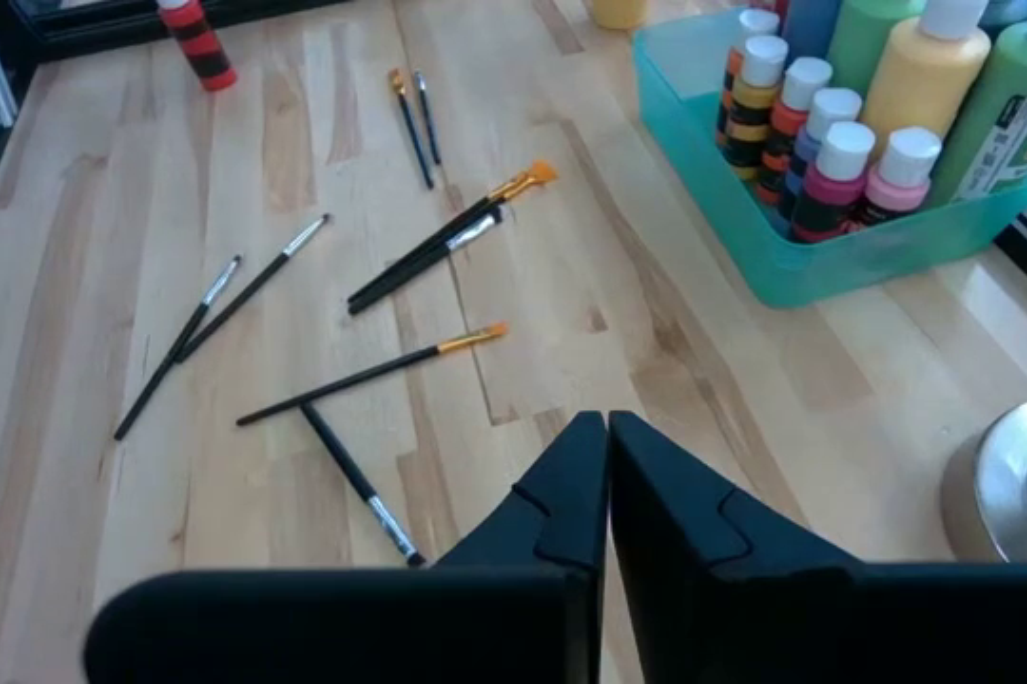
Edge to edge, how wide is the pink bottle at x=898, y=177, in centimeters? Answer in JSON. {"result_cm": 3.2}
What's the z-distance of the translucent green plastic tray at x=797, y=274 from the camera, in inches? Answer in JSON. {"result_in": 14.2}
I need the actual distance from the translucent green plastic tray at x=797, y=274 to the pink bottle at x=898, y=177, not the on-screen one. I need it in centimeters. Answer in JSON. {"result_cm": 7.3}
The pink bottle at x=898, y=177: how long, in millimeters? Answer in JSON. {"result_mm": 51}
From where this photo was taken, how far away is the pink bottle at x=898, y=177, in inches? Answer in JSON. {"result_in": 13.1}
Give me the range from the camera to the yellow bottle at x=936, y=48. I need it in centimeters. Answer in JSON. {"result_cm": 31.6}
